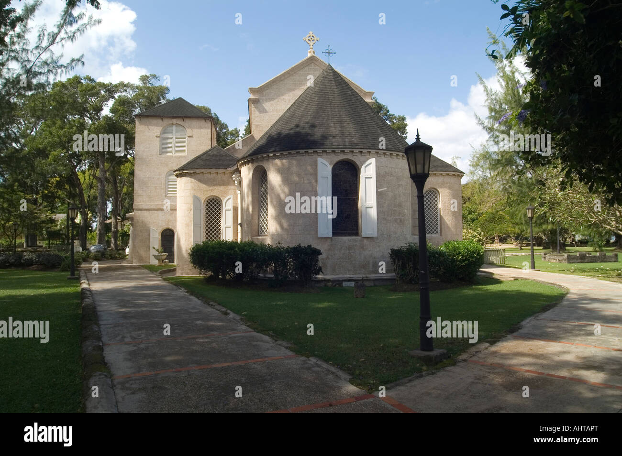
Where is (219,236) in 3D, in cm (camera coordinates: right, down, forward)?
(-530, 49, 2488)

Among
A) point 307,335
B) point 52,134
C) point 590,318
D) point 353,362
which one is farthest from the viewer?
point 52,134

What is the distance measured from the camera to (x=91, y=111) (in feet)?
145

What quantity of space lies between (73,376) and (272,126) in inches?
692

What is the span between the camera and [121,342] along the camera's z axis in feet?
27.3

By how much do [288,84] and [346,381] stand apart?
83.6 ft

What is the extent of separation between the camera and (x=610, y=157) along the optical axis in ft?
18.5

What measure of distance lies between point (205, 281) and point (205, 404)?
14.9 metres

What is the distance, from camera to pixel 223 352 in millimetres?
7539

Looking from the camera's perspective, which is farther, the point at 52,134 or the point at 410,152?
the point at 52,134

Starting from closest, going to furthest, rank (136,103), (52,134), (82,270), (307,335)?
(307,335)
(82,270)
(52,134)
(136,103)

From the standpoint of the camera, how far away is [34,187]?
48.0 metres

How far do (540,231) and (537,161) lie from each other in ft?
136

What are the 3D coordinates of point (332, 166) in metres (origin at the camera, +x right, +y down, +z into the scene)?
(0.93, -2.70, 18.62)

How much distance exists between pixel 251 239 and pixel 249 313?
9469mm

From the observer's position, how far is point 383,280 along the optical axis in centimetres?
1845

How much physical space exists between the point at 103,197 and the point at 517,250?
1866 inches

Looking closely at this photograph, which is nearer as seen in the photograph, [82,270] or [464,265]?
[464,265]

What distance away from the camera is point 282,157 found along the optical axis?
19031 millimetres

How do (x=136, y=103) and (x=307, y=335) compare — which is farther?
(x=136, y=103)

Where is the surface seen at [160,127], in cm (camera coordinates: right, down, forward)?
(-1193, -792, 3384)

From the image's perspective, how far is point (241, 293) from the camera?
15555mm

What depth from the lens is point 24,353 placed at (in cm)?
736
